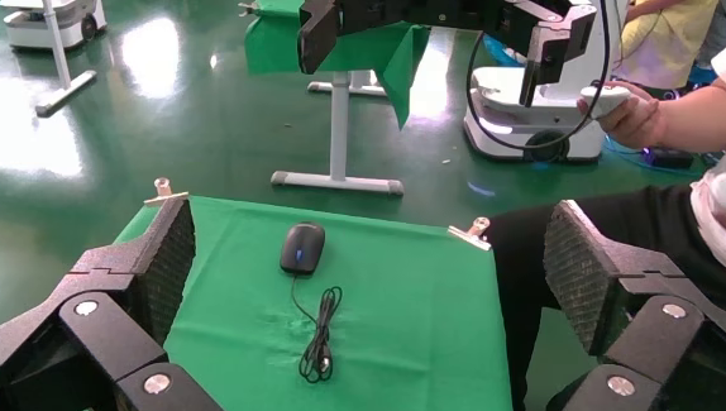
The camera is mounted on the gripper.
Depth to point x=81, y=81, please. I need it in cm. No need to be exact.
311cm
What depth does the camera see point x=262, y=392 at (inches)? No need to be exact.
26in
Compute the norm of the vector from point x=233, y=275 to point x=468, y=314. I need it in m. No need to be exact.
0.34m
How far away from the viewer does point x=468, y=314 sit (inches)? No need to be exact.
30in
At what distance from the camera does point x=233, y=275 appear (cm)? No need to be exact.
80cm
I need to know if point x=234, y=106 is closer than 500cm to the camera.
Yes
